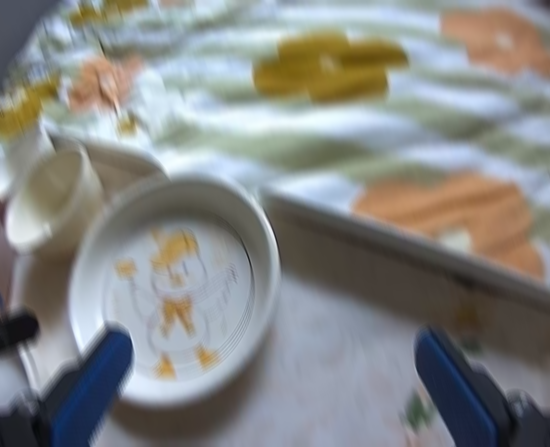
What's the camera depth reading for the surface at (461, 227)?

0.382 metres

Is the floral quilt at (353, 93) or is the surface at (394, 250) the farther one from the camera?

The floral quilt at (353, 93)

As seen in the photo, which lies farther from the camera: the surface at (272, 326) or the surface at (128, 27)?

The surface at (128, 27)

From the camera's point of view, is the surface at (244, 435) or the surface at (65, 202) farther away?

The surface at (65, 202)

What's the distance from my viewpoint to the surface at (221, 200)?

0.245 metres

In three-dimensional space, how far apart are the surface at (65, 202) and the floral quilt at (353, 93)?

0.455 metres

